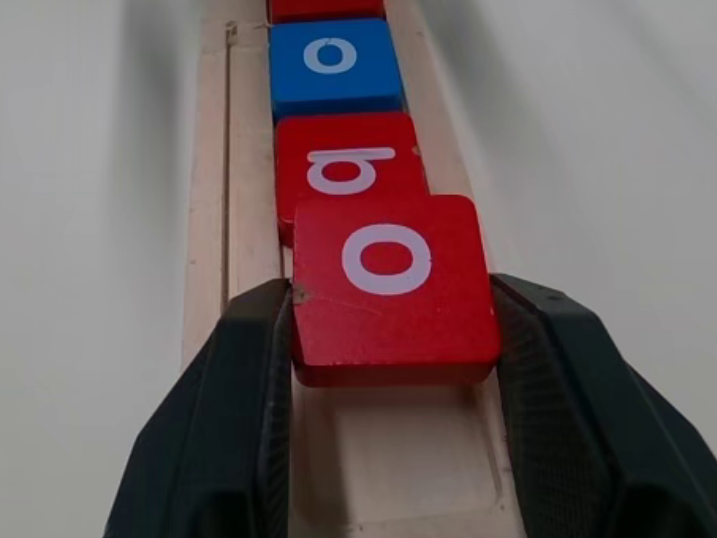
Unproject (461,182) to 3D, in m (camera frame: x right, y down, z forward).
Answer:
(0.023, -0.020, 0.144)

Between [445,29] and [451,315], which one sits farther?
[445,29]

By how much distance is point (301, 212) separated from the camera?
105mm

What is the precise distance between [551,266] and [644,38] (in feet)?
0.30

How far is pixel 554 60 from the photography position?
18.3cm

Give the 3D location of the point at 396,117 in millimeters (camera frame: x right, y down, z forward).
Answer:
(8, -32, 133)

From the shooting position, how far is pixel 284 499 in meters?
0.08

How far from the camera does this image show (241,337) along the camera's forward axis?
78 mm

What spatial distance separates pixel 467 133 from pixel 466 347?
89 millimetres

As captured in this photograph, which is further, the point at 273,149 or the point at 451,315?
the point at 273,149

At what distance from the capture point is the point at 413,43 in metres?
0.17

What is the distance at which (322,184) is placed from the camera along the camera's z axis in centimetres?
12.1

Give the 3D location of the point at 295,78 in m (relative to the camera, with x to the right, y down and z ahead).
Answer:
(-0.014, -0.043, 0.137)

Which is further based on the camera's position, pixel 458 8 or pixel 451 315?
pixel 458 8

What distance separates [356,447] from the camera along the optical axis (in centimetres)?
10.4

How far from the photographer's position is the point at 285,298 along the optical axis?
0.305 feet

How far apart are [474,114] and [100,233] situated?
0.10m

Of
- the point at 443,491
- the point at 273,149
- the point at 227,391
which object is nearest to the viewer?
the point at 227,391

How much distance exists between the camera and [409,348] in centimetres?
9.0

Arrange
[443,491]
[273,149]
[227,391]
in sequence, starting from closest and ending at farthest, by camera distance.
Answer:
[227,391] → [443,491] → [273,149]

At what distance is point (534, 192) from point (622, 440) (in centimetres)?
9.9

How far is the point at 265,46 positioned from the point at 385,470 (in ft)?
0.37
